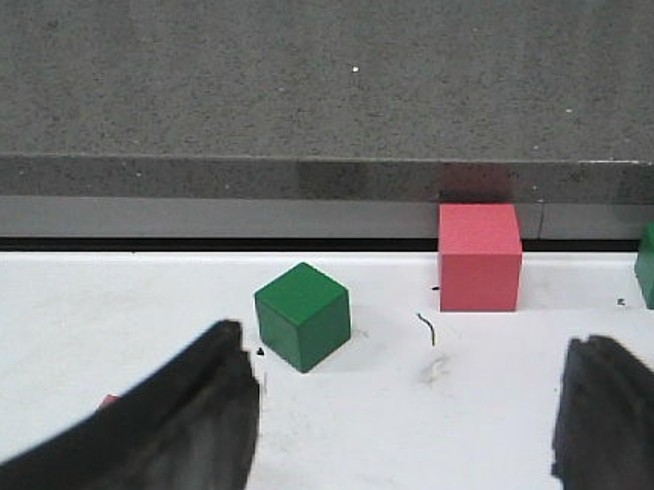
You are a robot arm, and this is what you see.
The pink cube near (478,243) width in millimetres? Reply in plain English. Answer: Measured across, the pink cube near (478,243) comes to 59 millimeters.
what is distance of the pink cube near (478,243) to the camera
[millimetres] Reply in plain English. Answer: From the viewpoint of this photo, the pink cube near (478,243) is 544 millimeters away.
